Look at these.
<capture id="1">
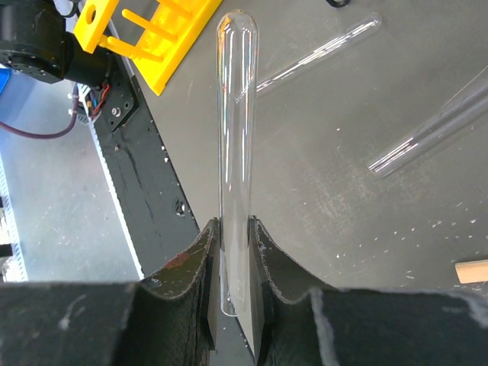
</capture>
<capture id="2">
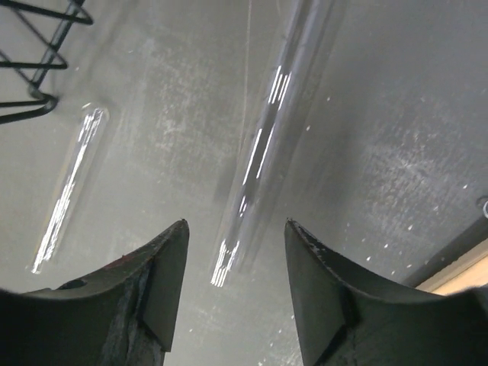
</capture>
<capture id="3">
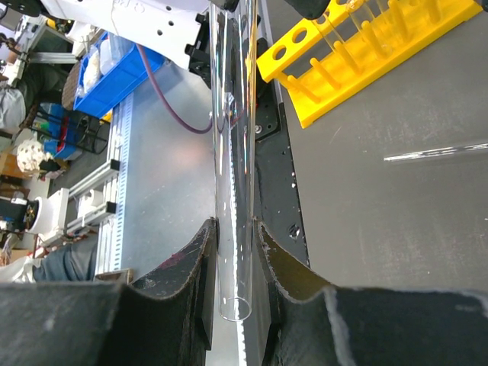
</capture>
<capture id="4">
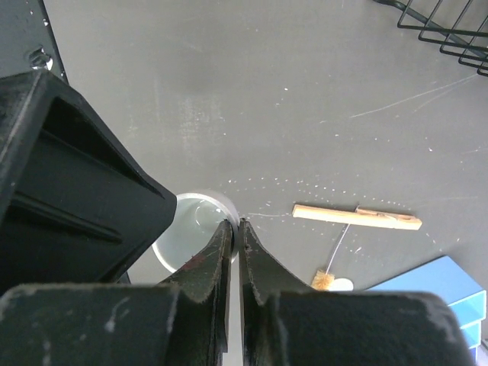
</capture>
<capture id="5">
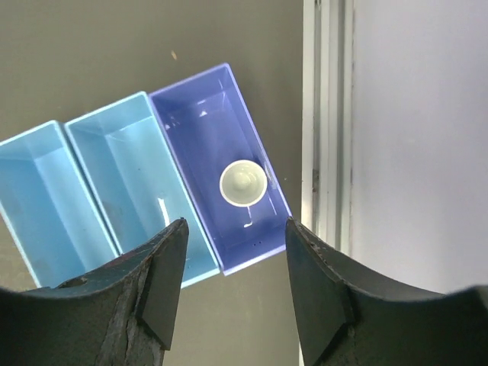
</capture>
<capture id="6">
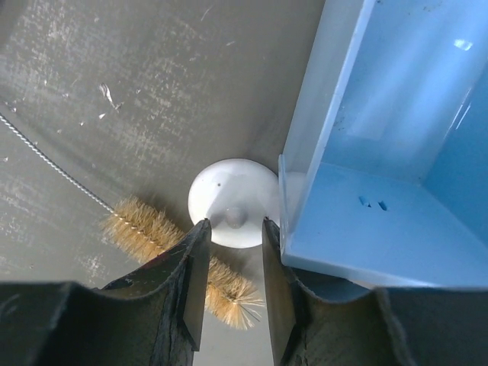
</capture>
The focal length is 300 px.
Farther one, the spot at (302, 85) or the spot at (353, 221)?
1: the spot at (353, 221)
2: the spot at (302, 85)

2

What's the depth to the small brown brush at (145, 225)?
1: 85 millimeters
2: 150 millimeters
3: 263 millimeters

2

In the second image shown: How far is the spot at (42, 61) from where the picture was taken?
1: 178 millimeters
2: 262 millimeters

1

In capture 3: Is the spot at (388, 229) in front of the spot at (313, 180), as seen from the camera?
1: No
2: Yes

2

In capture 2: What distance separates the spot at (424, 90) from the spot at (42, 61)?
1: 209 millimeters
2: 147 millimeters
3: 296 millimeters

1

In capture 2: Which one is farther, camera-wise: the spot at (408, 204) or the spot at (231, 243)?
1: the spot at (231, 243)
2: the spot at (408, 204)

1

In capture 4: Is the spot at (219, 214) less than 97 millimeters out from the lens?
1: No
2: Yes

1

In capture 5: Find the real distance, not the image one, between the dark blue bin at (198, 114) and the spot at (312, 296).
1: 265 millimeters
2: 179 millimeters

1

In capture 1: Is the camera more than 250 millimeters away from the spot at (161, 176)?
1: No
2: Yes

2

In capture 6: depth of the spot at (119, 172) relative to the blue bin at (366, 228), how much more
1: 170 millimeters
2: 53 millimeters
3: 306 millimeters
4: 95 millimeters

2

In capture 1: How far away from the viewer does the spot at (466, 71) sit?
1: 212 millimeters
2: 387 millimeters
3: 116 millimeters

1

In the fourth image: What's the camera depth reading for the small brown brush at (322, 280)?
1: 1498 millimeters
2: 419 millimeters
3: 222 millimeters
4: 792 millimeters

2

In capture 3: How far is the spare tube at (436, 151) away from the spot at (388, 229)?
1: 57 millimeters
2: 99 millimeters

2

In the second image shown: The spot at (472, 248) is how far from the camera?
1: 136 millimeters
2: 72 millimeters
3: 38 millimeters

1

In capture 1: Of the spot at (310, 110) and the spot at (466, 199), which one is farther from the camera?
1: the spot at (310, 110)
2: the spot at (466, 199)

1

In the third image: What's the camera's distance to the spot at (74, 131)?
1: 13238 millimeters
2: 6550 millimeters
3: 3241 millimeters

3

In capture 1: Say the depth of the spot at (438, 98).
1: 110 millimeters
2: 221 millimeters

2

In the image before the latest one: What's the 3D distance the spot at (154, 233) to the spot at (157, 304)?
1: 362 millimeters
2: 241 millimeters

2

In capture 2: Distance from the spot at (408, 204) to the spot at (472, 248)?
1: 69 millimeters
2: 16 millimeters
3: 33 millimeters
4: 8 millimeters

3

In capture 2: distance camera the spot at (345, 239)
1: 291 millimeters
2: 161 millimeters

2

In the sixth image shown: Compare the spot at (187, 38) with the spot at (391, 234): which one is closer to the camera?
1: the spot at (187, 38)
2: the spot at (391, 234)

2

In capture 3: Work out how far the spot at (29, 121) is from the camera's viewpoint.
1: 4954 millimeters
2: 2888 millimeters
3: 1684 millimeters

2

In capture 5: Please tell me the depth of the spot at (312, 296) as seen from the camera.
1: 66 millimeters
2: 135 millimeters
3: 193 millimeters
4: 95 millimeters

4

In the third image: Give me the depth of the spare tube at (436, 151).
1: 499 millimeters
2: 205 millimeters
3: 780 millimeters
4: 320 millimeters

4

